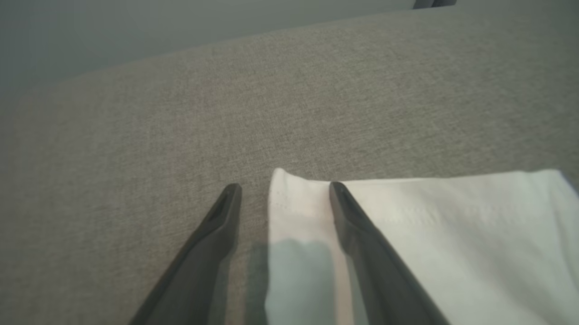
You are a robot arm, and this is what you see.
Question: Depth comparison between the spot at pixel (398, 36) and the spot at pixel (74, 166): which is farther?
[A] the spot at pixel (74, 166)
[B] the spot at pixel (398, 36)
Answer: B

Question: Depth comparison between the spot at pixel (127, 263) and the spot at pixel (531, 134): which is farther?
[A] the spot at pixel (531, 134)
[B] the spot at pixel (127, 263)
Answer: A

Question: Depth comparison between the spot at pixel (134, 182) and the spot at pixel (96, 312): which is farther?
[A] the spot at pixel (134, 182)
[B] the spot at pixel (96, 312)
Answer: A

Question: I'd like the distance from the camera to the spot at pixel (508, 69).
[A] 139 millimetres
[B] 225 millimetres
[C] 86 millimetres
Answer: A

